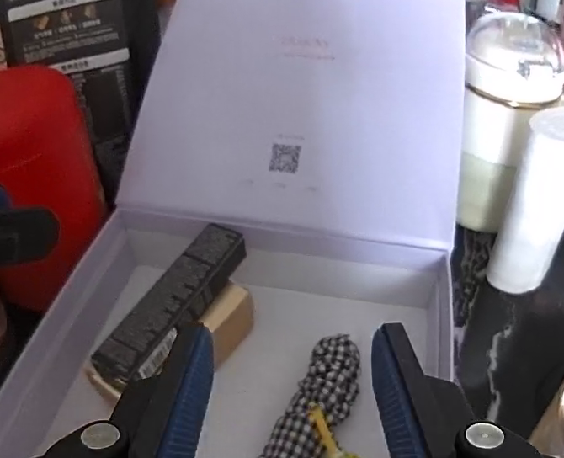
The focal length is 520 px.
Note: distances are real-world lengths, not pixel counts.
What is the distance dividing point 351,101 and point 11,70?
22.9 cm

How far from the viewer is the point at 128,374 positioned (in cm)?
24.2

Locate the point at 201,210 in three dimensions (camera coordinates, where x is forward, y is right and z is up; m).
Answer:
(0.331, -0.052, 0.012)

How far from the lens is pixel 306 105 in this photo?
335 mm

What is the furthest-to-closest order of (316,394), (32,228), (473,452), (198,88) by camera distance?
(198,88) → (316,394) → (32,228) → (473,452)

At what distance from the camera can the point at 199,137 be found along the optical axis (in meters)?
0.343

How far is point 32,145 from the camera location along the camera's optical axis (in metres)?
0.267

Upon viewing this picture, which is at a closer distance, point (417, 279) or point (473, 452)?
point (473, 452)

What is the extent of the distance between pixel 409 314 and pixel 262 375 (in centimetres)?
10.6

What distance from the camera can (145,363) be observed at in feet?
0.829

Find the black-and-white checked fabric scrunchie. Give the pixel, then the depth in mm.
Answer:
(316, 404), 262 mm

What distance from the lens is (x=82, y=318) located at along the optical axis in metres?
0.308

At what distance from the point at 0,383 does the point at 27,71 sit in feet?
0.676

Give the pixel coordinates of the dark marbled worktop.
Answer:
[523, 349]

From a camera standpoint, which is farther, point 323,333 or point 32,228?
point 323,333

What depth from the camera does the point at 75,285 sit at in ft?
0.978

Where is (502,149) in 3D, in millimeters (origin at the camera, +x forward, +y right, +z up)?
(332, 152, 54)

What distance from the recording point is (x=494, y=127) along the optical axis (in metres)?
0.328

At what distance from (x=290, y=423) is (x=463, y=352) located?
12.8 cm
